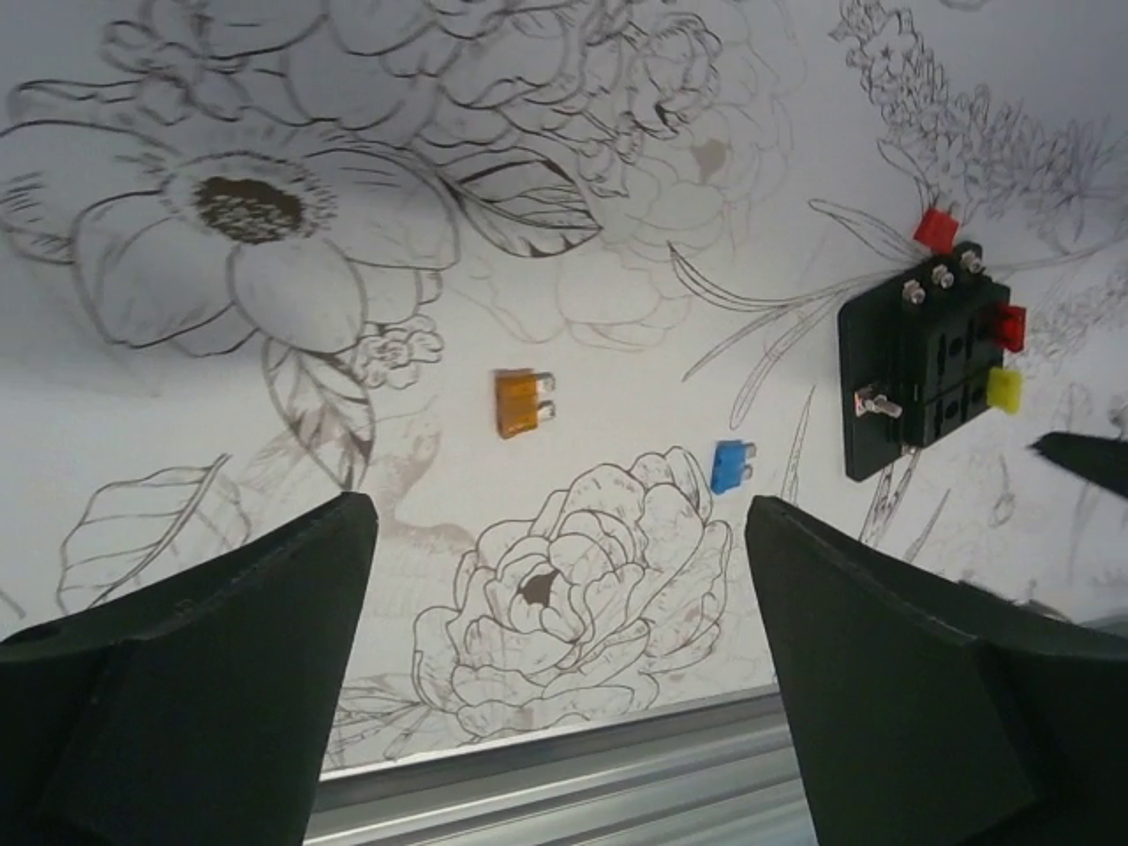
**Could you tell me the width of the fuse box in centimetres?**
Around 7.2 centimeters

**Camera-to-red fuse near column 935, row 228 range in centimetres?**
Around 25.8 centimeters

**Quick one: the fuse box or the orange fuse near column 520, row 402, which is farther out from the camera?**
The fuse box

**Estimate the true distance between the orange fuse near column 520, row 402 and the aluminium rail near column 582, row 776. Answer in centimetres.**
Around 19.2 centimeters

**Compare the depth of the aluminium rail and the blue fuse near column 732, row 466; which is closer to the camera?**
The blue fuse

